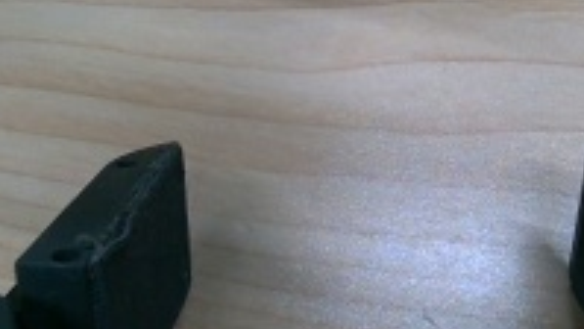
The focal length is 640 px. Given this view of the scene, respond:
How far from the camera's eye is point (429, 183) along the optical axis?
4.42 inches

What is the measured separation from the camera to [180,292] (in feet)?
0.325

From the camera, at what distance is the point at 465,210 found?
11.0 cm

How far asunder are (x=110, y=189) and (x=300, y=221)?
39 mm

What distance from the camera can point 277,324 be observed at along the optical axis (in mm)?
101

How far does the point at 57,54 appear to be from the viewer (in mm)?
130

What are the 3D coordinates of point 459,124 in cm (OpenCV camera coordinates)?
(3.2, -0.7, 11.8)

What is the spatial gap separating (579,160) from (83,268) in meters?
0.089

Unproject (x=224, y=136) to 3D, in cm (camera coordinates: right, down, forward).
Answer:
(-1.2, -0.5, 11.9)

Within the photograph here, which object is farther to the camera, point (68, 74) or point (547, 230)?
point (68, 74)

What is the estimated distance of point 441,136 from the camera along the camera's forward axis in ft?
0.383

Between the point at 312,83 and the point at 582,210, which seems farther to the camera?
the point at 312,83

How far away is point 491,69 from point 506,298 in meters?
0.047

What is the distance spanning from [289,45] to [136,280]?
0.069 metres

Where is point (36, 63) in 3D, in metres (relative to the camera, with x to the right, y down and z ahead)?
(-0.050, -0.020, 0.129)

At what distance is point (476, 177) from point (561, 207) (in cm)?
1.5

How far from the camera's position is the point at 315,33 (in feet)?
0.427

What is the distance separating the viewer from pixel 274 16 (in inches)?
5.23

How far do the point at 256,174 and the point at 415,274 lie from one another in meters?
0.033

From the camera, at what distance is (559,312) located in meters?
0.100

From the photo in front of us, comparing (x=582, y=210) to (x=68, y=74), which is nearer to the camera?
(x=582, y=210)
